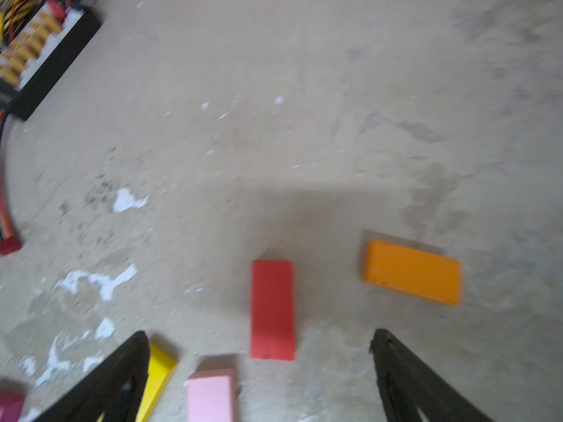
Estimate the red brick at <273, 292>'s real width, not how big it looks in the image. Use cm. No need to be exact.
3 cm

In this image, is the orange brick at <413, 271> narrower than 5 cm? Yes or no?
Yes

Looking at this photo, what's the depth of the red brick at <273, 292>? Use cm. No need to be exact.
16 cm

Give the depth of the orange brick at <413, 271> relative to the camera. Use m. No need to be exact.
0.16 m

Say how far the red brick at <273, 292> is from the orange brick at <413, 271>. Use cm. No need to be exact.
10 cm

